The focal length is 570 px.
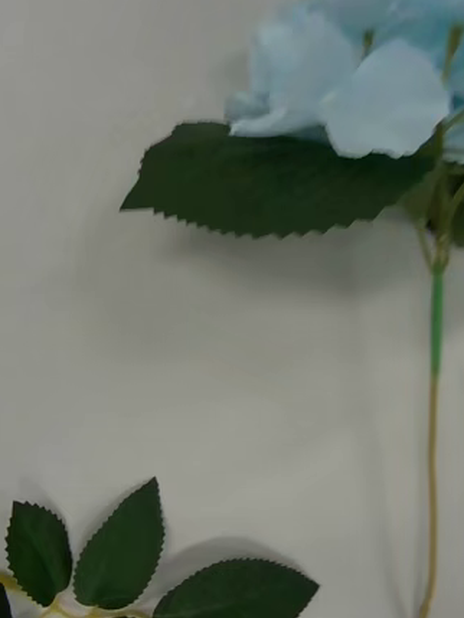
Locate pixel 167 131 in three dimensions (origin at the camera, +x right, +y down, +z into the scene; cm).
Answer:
(-2.5, -7.0, 22.7)

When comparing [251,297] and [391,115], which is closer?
[391,115]

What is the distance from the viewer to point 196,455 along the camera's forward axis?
245mm

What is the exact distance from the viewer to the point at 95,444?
0.237 meters

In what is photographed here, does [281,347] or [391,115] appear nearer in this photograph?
[391,115]

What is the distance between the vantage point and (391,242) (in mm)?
247

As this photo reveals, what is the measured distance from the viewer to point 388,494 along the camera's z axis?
0.263 m

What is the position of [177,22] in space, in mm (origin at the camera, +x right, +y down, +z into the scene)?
(-21, -112, 223)

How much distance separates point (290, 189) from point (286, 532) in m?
0.163

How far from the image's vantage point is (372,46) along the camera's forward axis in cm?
18.5

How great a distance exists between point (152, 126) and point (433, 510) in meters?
0.218

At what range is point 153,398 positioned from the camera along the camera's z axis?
0.239m

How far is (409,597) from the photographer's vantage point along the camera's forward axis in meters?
0.272

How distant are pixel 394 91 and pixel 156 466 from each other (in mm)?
172

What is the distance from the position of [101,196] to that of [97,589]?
0.164 meters

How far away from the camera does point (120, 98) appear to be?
0.732 ft

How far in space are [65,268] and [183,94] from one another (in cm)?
8.3

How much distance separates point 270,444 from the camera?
0.249 m

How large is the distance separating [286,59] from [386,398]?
151 mm

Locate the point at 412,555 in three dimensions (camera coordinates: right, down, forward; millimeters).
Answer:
(89, 121, 269)

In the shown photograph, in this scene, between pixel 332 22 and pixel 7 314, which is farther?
pixel 7 314
